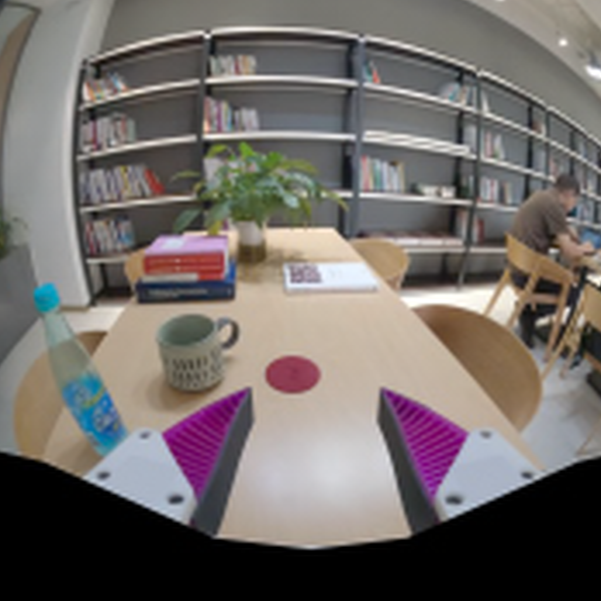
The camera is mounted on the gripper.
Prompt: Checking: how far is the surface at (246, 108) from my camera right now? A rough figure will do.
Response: 6 ft

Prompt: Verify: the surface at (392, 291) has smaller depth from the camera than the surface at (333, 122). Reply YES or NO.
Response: YES

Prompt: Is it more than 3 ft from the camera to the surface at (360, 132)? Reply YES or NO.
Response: YES

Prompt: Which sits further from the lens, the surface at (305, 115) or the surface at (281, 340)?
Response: the surface at (305, 115)

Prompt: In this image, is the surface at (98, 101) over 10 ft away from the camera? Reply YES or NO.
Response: NO

